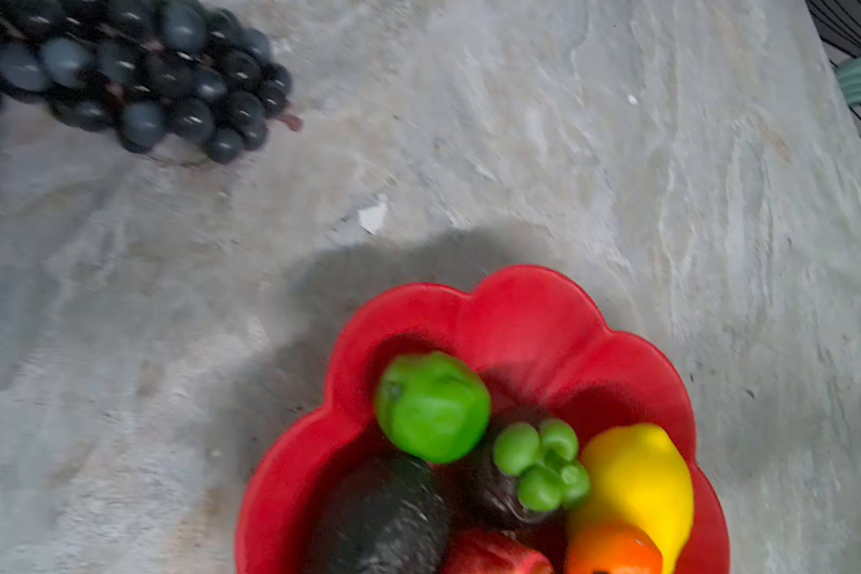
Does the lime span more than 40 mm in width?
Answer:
yes
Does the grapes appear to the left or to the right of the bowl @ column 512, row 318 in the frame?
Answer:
left
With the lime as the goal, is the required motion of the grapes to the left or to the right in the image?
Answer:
right
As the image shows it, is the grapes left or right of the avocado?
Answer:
left
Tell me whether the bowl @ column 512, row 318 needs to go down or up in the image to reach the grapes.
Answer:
up
